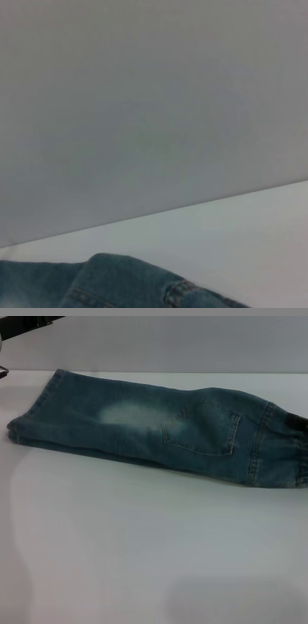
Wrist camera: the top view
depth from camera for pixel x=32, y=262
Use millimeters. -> 424 mm
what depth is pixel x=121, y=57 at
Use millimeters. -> 301 mm
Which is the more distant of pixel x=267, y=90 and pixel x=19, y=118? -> Pixel x=19, y=118
